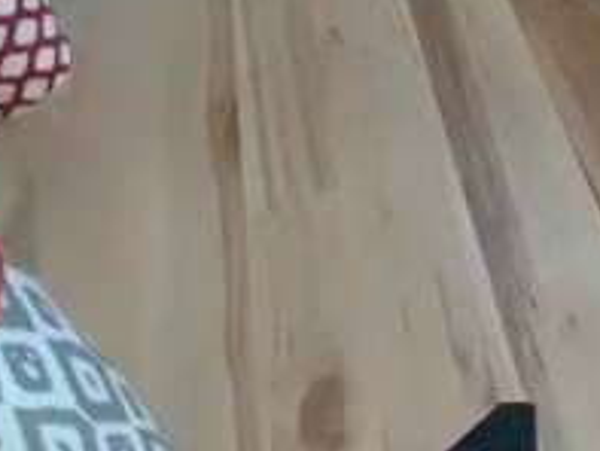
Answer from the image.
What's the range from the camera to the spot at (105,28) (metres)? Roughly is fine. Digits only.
0.58
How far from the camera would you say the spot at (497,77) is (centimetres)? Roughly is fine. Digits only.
41
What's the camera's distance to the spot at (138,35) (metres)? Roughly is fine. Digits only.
0.56
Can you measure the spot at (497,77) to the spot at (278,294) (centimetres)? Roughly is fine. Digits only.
13
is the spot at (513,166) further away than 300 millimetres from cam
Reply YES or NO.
YES
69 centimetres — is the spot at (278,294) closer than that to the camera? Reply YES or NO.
YES
